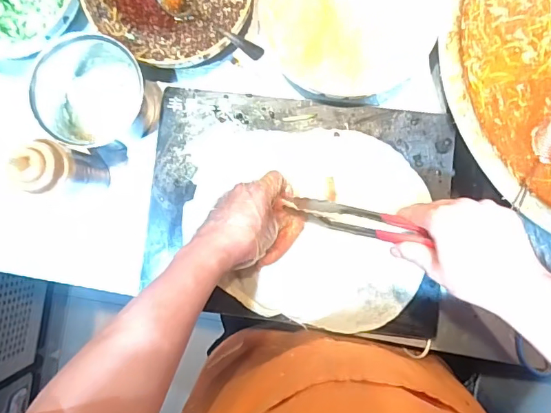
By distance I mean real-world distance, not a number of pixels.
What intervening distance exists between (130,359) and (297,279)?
291 millimetres

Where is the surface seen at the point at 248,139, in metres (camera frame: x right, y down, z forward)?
(-0.036, -0.091, 0.630)

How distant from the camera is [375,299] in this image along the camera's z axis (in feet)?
2.031

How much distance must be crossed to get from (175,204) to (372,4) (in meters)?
0.377

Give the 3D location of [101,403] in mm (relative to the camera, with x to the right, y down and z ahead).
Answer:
(-132, 150, 356)

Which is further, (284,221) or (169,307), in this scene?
(284,221)

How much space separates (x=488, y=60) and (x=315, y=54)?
22.6 cm

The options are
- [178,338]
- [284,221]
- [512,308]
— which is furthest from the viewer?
[284,221]

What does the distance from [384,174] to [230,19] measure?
288 millimetres

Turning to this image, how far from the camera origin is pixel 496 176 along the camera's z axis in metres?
0.595

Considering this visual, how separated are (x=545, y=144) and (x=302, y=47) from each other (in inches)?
13.29

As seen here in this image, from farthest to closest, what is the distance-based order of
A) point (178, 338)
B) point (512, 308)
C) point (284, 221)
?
point (284, 221), point (178, 338), point (512, 308)

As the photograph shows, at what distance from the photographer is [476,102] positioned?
61.0cm

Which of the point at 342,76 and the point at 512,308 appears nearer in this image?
the point at 512,308

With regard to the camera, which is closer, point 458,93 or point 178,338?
point 178,338

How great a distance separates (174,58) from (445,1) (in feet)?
1.177

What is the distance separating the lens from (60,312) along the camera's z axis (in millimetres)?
1382

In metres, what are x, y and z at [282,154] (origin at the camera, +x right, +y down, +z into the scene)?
(0.009, -0.069, 0.620)

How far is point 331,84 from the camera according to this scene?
24.08 inches

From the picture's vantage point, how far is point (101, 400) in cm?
35.7

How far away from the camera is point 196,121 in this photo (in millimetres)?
631

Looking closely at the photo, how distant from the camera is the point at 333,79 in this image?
2.013ft

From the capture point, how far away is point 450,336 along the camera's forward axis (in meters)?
0.644
